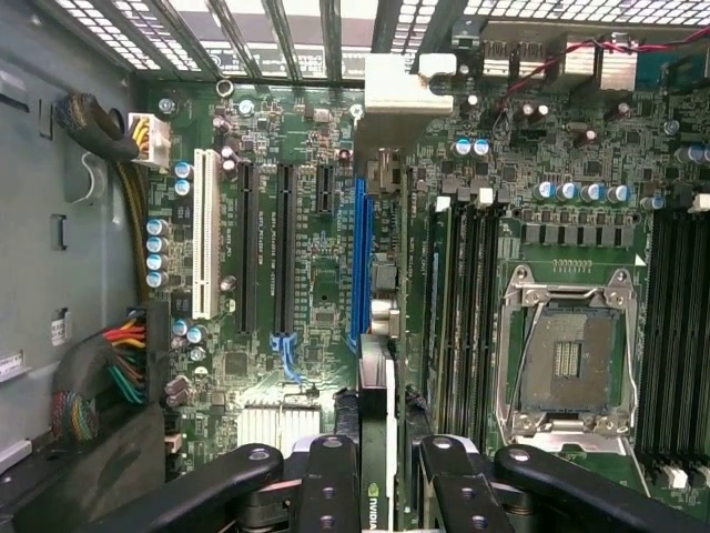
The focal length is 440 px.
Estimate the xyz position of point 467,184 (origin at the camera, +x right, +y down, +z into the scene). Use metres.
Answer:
(0.061, -0.046, 0.234)

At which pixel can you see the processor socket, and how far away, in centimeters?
[566,362], 24.1 centimeters

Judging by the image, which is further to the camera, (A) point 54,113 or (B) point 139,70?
(B) point 139,70

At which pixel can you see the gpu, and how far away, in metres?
[378,428], 0.129 metres

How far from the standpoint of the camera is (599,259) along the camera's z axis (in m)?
0.238

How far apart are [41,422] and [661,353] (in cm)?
30.1

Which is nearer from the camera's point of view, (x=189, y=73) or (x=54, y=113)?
(x=54, y=113)

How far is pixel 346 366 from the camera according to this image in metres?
0.239

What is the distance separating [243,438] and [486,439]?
0.134 metres

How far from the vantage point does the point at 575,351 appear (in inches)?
9.47

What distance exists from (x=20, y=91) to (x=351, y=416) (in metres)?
0.159

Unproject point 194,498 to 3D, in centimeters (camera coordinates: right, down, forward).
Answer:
(-3.0, 4.3, 8.1)

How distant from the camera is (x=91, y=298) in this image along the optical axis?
0.197m

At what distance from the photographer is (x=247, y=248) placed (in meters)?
0.226

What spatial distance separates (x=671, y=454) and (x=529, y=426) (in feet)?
0.275

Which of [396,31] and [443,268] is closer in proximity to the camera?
[396,31]

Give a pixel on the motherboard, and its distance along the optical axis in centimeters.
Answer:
[322,144], 23.1 centimeters

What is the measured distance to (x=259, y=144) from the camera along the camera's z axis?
23.0cm

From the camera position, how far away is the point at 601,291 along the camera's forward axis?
0.237 metres

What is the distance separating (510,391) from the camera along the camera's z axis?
240 millimetres
